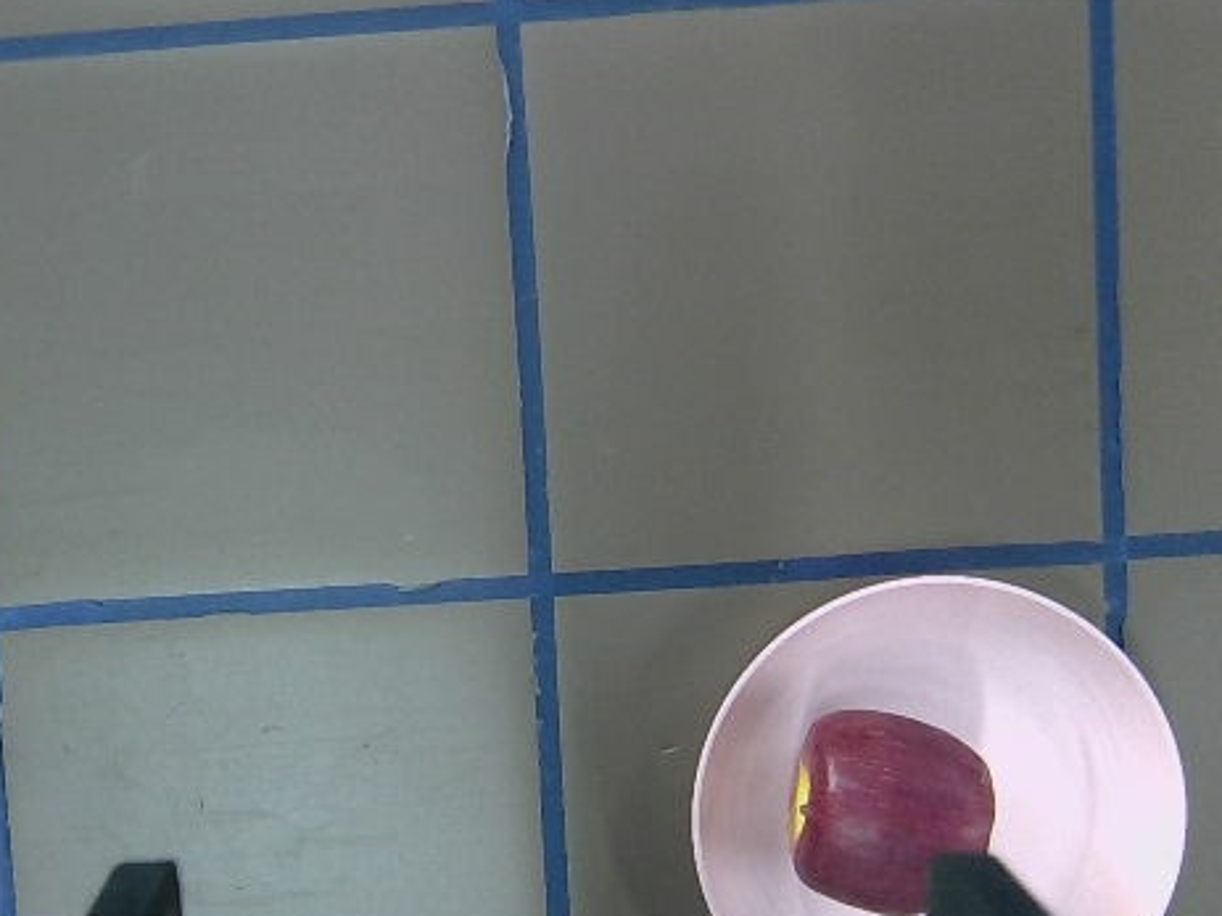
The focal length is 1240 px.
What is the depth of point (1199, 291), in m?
0.511
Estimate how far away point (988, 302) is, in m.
0.513
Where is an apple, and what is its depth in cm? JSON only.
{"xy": [890, 809], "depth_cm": 44.8}
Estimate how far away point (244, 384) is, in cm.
52.2
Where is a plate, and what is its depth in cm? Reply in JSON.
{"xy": [1075, 706], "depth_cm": 51.2}
